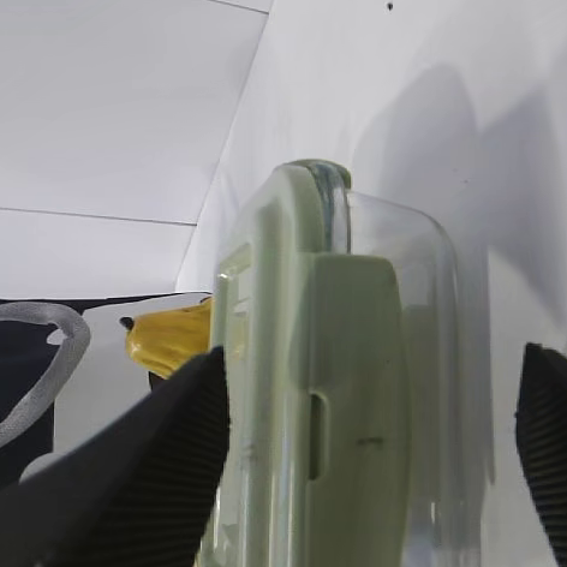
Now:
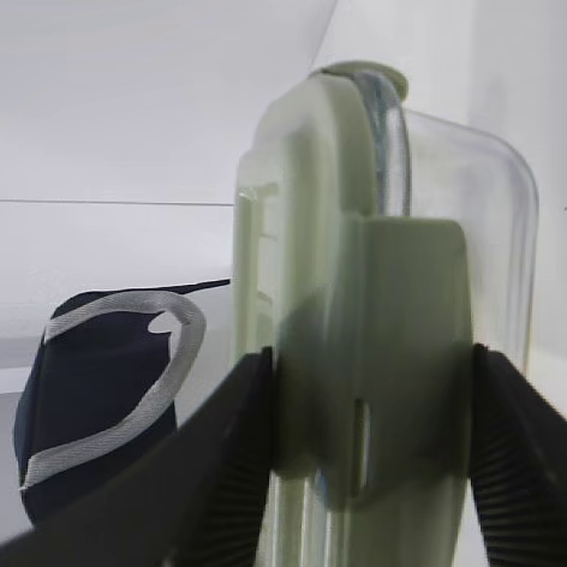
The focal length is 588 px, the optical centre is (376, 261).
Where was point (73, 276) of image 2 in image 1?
[8, 283]
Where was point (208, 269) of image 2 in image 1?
[148, 285]
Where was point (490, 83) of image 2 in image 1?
[340, 132]
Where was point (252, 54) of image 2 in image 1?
[178, 81]
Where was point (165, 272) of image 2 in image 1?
[103, 284]
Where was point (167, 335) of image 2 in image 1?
[57, 347]
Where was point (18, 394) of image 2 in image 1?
out of view
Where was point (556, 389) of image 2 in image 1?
hidden
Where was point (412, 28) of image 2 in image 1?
[300, 73]
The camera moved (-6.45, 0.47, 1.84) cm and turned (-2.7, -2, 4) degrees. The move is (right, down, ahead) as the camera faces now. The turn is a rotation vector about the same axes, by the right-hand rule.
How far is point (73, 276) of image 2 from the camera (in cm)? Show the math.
Match in image 1: (8, 283)
Lens distortion: small
Without the rotation = (8, 283) rotated by (2.7, 2, -4) degrees = (38, 279)
Disparity in x = 38 - 73 = -35 px
Pixels from centre = 38 - 376 = -338 px
Depth = (focal length * move right - pixels from centre * move ahead) / disparity = (588 * (-6.45) - (-338) * 1.84) / (-35) = (-3792.6 - (-621.92)) / (-35) = -3170.68 / (-35) = 90.6 cm
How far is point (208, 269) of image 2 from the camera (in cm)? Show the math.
Match in image 1: (148, 285)
Lens distortion: small
Without the rotation = (148, 285) rotated by (2.7, 2, -4) degrees = (173, 272)
Disparity in x = 173 - 208 = -35 px
Pixels from centre = 173 - 376 = -203 px
Depth = (focal length * move right - pixels from centre * move ahead) / disparity = (588 * (-6.45) - (-203) * 1.84) / (-35) = (-3792.6 - (-373.52)) / (-35) = -3419.08 / (-35) = 97.7 cm
